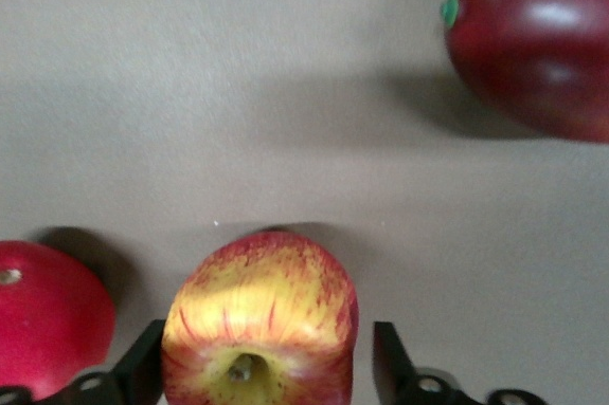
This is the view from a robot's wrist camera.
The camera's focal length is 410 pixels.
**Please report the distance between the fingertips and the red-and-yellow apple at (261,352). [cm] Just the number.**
4.2

